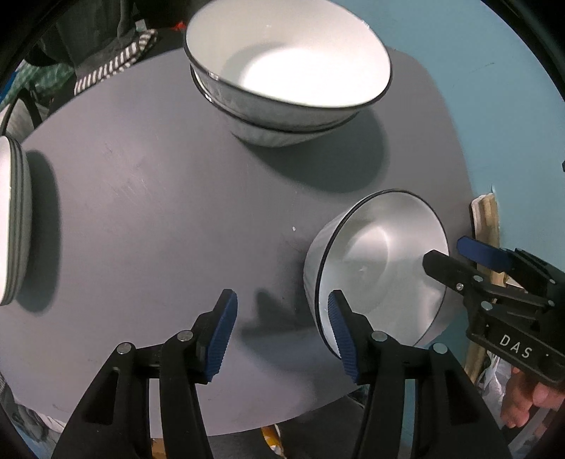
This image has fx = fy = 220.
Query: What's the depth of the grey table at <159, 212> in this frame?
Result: approx. 14.1 centimeters
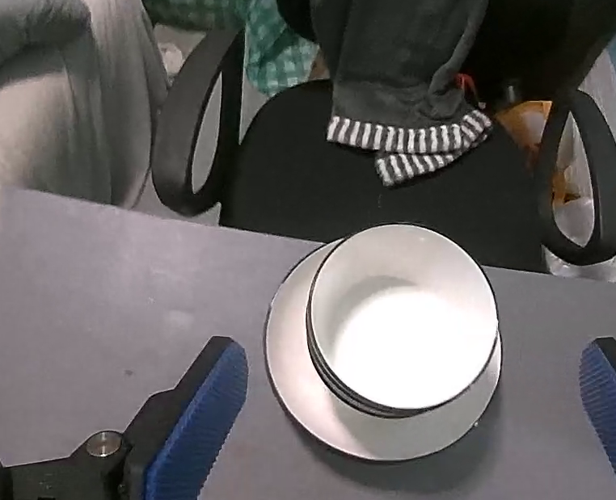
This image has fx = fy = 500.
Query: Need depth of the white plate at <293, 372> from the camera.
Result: approx. 34.4 centimeters
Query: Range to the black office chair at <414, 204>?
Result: approx. 71.8 centimeters
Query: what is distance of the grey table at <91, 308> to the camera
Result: approx. 39.6 centimeters
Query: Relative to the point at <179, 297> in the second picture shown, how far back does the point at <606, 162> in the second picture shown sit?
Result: approx. 15.9 centimeters
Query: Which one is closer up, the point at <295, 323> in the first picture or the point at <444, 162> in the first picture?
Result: the point at <295, 323> in the first picture
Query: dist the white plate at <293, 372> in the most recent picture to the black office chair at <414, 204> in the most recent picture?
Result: approx. 43.7 centimeters
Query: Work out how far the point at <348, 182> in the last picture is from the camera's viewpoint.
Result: approx. 72.7 centimeters
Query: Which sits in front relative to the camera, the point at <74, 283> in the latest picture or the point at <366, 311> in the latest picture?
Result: the point at <366, 311> in the latest picture
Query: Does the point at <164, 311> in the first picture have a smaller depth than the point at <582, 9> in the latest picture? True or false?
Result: true
